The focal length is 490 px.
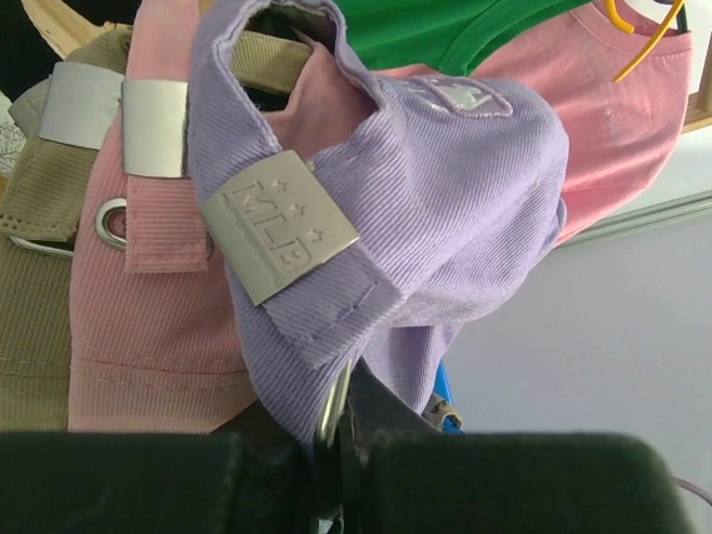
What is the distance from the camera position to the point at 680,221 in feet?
3.184

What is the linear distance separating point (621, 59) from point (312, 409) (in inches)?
20.99

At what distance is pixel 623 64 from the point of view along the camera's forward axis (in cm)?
48.7

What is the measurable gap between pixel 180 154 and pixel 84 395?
0.066 m

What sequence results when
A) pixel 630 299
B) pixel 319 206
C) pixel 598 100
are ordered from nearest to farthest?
pixel 319 206
pixel 598 100
pixel 630 299

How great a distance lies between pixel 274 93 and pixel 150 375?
8.2cm

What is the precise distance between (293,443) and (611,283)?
1.034m

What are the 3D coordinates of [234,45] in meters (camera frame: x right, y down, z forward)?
(-0.032, -0.058, 0.127)

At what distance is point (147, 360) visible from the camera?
12.1 centimetres

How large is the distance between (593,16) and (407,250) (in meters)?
0.498

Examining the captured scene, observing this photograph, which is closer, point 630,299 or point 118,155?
point 118,155

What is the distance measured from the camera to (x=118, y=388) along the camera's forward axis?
12.1 centimetres

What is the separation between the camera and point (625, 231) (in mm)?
1006

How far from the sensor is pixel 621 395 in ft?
2.820

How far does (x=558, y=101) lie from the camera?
50.4cm

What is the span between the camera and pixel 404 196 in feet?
0.349

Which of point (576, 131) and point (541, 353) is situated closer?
point (576, 131)

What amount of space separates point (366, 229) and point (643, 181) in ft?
1.651

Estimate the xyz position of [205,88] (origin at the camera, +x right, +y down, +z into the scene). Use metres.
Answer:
(-0.036, -0.043, 0.118)

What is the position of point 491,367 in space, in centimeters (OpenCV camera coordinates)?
(27.0, 20.1, 97.4)

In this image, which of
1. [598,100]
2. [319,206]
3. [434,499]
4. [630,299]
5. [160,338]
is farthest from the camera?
[630,299]

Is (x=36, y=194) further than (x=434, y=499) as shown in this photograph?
Yes

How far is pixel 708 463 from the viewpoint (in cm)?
76.0
